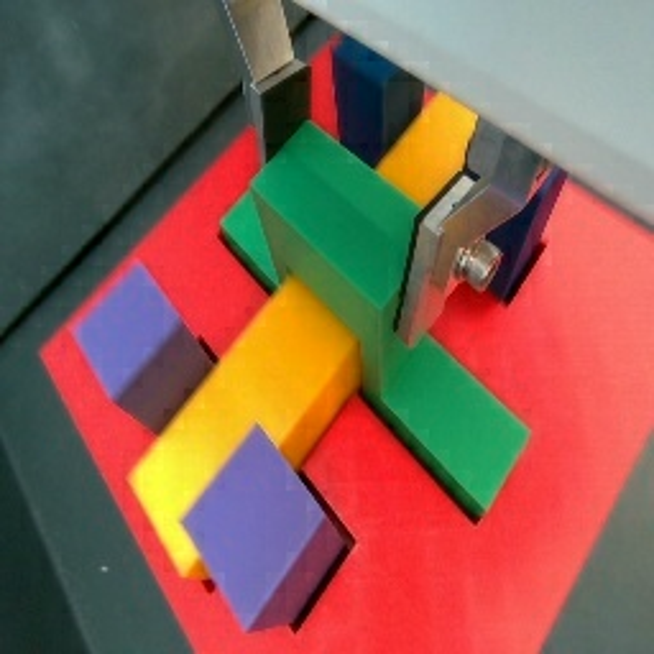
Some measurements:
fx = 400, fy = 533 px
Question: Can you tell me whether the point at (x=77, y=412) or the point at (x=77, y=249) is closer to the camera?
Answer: The point at (x=77, y=412).

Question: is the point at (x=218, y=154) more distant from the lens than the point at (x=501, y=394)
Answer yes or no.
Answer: Yes.

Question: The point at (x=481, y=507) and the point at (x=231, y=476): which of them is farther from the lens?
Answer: The point at (x=481, y=507).

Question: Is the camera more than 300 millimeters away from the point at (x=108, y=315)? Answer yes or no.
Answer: No.

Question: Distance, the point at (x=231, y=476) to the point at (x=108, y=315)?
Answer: 67 millimeters.

